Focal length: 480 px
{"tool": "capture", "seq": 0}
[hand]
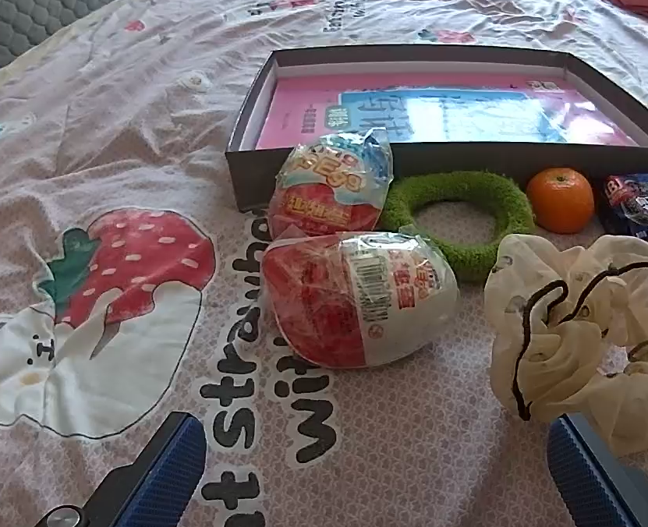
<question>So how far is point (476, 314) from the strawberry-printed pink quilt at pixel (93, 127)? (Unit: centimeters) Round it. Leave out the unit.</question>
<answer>36</answer>
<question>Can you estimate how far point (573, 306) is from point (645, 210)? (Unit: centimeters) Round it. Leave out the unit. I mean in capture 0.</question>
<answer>12</answer>
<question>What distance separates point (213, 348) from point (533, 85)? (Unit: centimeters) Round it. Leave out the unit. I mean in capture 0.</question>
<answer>38</answer>
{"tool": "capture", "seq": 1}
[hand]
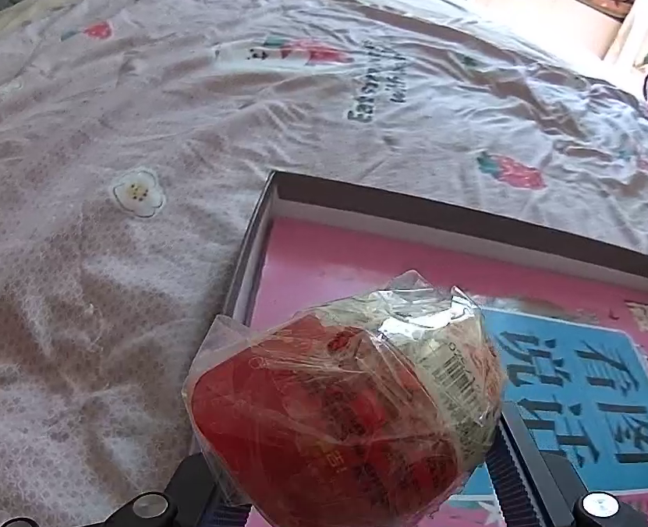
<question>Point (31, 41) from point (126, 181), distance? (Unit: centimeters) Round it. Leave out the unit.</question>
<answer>32</answer>
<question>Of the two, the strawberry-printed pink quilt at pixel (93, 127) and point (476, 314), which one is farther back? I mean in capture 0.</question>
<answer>strawberry-printed pink quilt at pixel (93, 127)</answer>
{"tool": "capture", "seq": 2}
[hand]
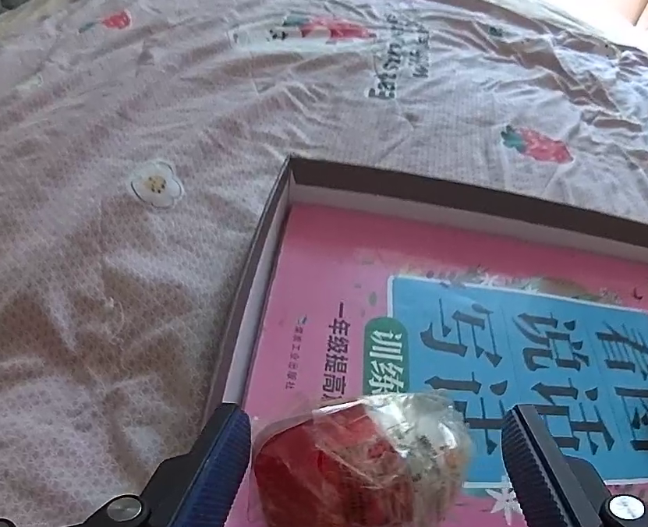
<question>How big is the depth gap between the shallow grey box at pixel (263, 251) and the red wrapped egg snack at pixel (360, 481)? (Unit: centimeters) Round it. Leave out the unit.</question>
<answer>11</answer>
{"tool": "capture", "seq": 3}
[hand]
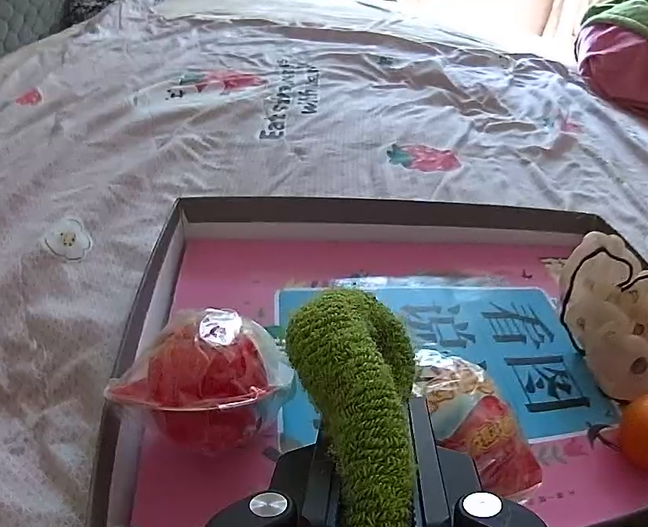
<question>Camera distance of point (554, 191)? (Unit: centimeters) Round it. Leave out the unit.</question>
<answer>42</answer>
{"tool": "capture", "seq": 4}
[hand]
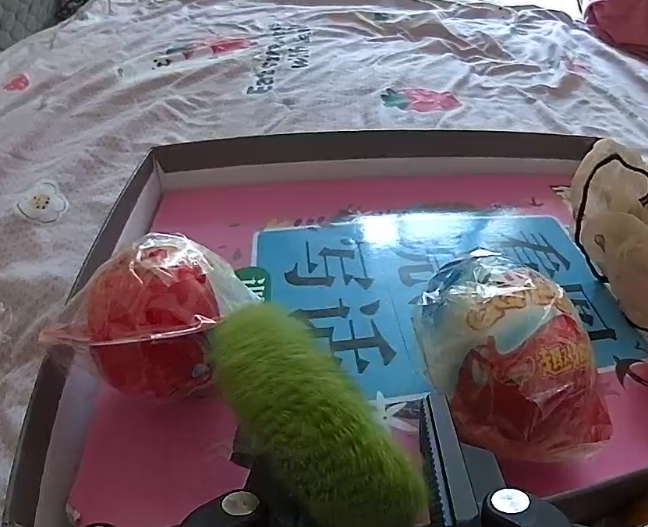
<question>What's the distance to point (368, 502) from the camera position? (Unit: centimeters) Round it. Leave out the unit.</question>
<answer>8</answer>
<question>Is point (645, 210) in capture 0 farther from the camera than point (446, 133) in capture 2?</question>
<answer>no</answer>
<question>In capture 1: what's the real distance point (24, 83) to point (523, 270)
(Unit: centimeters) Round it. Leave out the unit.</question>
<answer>43</answer>
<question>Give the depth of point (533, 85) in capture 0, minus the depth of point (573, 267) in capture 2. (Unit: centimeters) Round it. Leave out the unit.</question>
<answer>14</answer>
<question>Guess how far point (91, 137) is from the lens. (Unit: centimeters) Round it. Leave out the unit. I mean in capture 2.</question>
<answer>29</answer>
